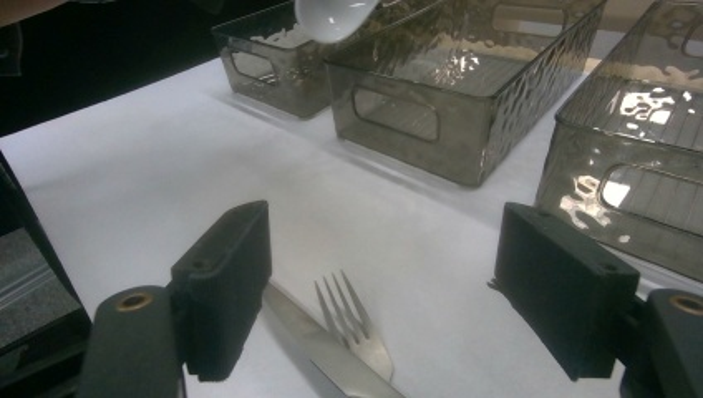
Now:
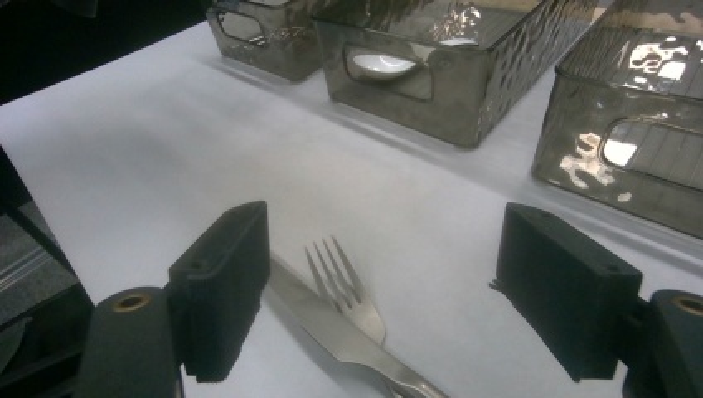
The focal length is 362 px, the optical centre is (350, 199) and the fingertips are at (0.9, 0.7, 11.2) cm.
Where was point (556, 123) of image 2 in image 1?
[556, 166]
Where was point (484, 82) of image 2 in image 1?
[488, 125]
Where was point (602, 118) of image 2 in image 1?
[600, 163]
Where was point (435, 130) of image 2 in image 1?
[439, 168]
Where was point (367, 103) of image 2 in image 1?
[373, 141]
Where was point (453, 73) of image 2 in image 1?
[458, 116]
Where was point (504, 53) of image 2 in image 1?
[506, 100]
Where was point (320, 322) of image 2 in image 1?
[329, 357]
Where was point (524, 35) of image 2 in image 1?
[524, 83]
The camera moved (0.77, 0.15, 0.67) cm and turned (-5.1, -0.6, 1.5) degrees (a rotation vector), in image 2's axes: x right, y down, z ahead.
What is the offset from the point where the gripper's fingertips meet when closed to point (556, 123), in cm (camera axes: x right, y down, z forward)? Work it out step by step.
Same point in image 1: (556, 166)
Lens distortion: small
With the camera's turn undone = (556, 166) rotated by (5.1, 0.6, -1.5) degrees = (562, 127)
Parallax in x = 562 − 556 = 6 px, too small to triangulate
Depth by eye ≈ 20.4 cm
Right of the camera = (x − centre x) × depth / focal length = (556 − 350) × 20.4 / 362 = 11.6 cm
Down from the camera = (y − centre y) × depth / focal length = (123 − 199) × 20.4 / 362 = -4.3 cm
From the fingertips = (right, down, depth) − fingertips = (11.6, -4.3, 20.4) − (0.9, 0.7, 11.2) = (10.7, -5.0, 9.2) cm
If I closed now, would that point be between the fingertips? no
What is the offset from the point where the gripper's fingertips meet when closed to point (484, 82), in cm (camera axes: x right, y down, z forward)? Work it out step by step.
Same point in image 1: (488, 125)
Lens distortion: small
With the camera's turn undone = (488, 125) rotated by (5.1, 0.6, -1.5) degrees = (493, 87)
Parallax in x = 493 − 484 = 9 px, too small to triangulate
Depth by eye ≈ 22.7 cm
Right of the camera = (x − centre x) × depth / focal length = (484 − 350) × 22.7 / 362 = 8.4 cm
Down from the camera = (y − centre y) × depth / focal length = (82 − 199) × 22.7 / 362 = -7.3 cm
From the fingertips = (right, down, depth) − fingertips = (8.4, -7.3, 22.7) − (0.9, 0.7, 11.2) = (7.5, -8.0, 11.5) cm
If I closed now, would that point be between the fingertips? no
